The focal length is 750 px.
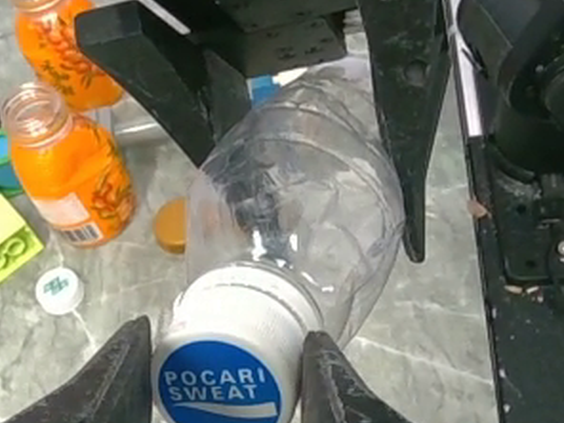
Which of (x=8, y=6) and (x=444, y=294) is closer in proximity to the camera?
(x=444, y=294)

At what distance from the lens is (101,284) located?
0.50 meters

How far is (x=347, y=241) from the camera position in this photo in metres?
0.18

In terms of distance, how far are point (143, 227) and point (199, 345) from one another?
39.3cm

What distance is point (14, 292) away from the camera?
50.6cm

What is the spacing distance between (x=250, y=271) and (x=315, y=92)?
0.09 m

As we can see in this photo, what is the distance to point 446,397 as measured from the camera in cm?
41.9

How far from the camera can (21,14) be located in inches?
21.13

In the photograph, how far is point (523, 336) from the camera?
430 millimetres

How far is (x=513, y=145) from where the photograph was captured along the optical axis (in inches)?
18.47

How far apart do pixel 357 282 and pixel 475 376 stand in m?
0.27

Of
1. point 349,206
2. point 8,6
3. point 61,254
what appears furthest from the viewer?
point 8,6

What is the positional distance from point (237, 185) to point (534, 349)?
0.992 ft

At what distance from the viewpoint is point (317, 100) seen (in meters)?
0.22

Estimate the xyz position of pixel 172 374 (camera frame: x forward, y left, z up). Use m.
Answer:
(0.139, 0.021, -0.031)

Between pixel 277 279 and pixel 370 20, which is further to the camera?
pixel 370 20

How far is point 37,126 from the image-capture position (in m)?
0.44

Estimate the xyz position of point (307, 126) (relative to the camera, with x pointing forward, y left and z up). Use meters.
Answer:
(0.197, -0.007, 0.022)

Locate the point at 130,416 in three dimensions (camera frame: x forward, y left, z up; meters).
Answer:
(0.111, 0.023, -0.031)

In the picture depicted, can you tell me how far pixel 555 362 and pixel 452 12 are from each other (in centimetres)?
29.8

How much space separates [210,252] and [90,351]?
0.33m

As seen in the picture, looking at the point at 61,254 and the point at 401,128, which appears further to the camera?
the point at 61,254

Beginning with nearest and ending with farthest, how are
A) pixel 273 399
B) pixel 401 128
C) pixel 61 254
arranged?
pixel 273 399 < pixel 401 128 < pixel 61 254
